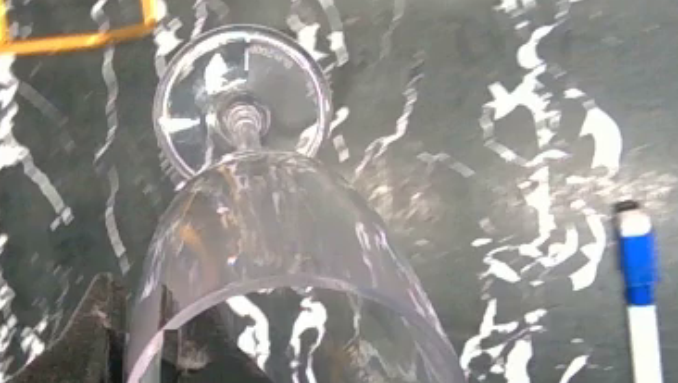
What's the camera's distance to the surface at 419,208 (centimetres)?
37.1
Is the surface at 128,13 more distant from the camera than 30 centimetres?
Yes
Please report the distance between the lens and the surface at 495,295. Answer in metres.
0.378
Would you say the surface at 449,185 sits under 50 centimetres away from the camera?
Yes
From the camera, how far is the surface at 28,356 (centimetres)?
42.1
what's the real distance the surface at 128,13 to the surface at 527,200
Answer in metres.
0.196
